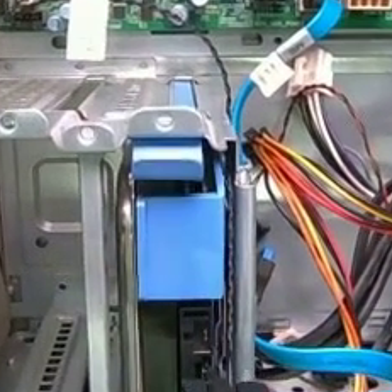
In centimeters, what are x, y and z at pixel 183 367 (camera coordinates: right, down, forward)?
(-0.3, 4.4, 17.8)

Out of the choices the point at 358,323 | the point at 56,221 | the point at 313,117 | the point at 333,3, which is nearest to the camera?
the point at 333,3

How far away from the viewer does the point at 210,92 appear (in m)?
0.302

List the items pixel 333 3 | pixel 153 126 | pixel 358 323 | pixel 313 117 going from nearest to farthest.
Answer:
pixel 153 126, pixel 333 3, pixel 358 323, pixel 313 117

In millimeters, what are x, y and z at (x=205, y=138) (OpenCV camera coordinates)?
(2, -14, 160)

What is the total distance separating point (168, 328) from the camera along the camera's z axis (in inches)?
6.86

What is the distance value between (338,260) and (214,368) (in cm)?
9.3

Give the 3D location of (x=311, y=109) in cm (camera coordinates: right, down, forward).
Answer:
(5.0, -3.8, 29.0)

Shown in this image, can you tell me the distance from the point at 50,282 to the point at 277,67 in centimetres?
16.3

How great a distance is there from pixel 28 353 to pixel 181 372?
0.140 meters

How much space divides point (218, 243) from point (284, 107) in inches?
6.08

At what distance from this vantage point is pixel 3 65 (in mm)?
295

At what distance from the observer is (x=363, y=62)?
0.990 ft

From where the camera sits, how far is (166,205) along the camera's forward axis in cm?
16.1

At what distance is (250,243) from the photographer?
17.5 centimetres

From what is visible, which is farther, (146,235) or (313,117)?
(313,117)

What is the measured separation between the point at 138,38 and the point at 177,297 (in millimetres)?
159

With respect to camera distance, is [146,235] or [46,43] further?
[46,43]

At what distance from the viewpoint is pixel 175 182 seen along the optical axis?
0.160 m

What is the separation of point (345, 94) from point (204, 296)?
169 millimetres

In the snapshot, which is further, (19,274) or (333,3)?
(19,274)

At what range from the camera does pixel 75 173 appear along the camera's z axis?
1.045 feet

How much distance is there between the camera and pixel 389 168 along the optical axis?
31.8cm
